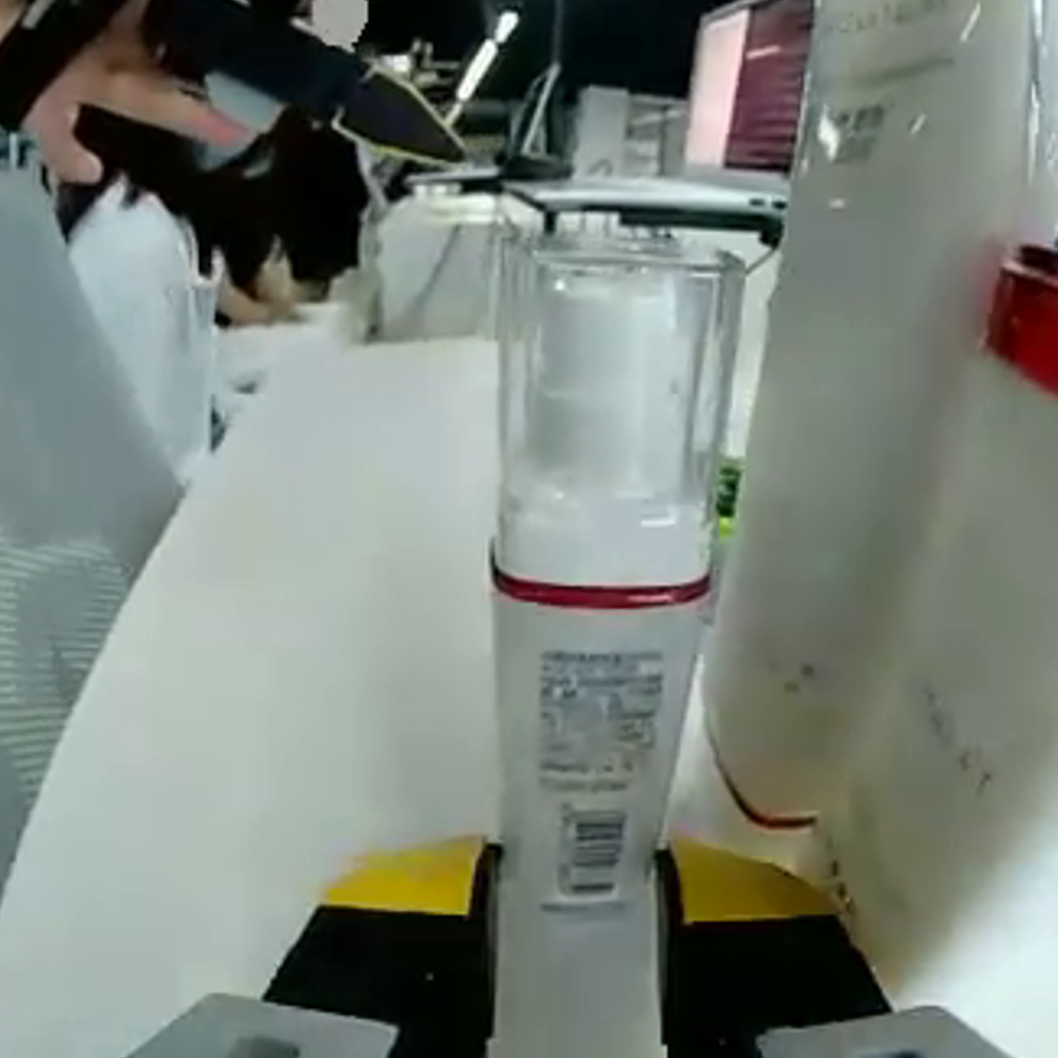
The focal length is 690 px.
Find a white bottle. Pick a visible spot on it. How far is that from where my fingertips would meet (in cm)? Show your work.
Where the fingertips would meet: at (633, 809), depth ~ 12.8 cm
White bottle: at (613, 327), depth ~ 7.0 cm
Forward = object depth - fingertip depth = 7.0 - 12.8 = -5.8 cm
Right of the fingertips ~ -0.7 cm
Down from the fingertips ~ -7.7 cm
Total distance = sqrt(forward**2 + right**2 + down**2) = sqrt((-5.8)**2 + (-0.7)**2 + (-7.7)**2) = 9.7 cm
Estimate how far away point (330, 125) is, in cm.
19.9
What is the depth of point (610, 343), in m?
0.07
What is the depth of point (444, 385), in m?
0.43
